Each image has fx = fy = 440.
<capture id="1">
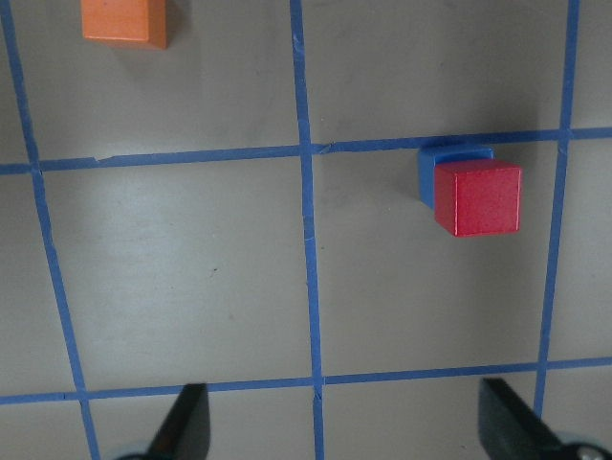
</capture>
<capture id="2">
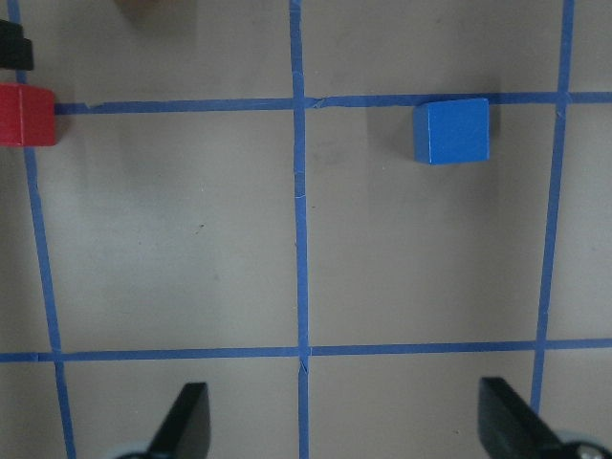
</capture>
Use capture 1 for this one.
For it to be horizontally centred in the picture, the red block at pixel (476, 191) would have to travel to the left.
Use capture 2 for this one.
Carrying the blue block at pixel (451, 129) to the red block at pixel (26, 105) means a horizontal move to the left in the frame.
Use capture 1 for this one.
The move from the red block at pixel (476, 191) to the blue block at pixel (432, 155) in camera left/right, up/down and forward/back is 2.1 cm left, 3.3 cm up and 4.2 cm forward.
